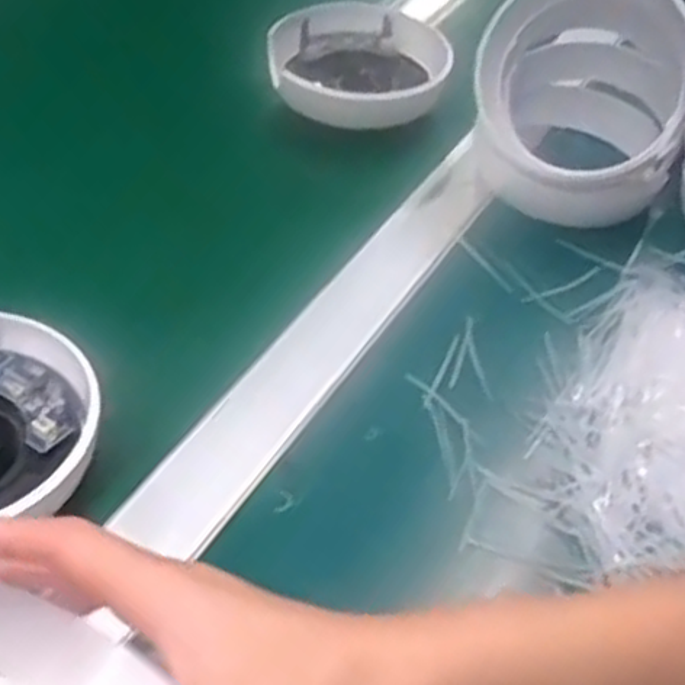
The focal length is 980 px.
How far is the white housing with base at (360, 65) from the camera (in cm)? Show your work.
Edges: (267, 62), (454, 62)
True span ≈ 12.2 cm
Span in the image = 454 − 267 = 187 px
Distance from the camera = focal length × true span ÷ span in the image = 980 × 12.2 ÷ 187 = 63.9 cm
